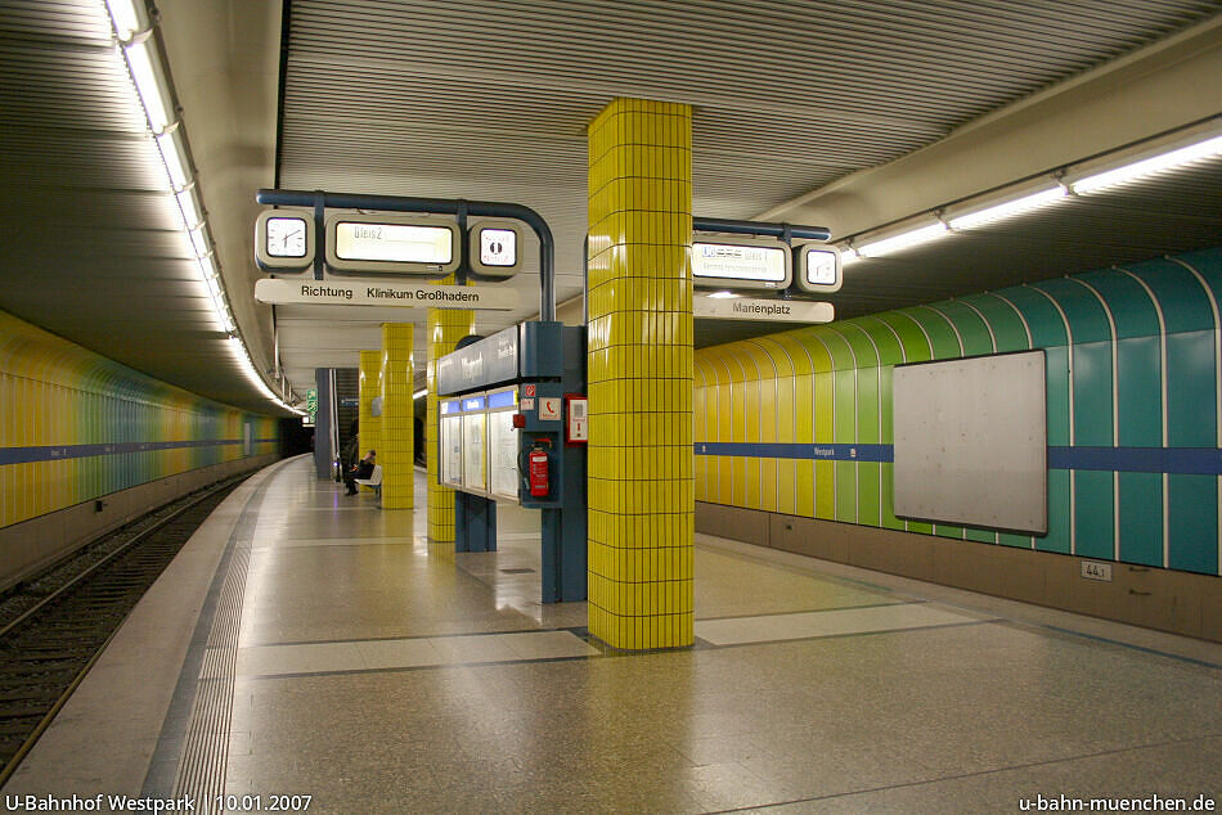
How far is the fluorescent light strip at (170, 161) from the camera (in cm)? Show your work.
Edge pixels: (163, 132), (183, 189)
True span ≈ 34.8 cm
Span in pixels = √((183 − 163)² + (189 − 132)²) = 60 px
Focal length ≈ 920 px
Depth = focal length × true span ÷ span in pixels = 920 × 34.8 ÷ 60 = 533.6 cm
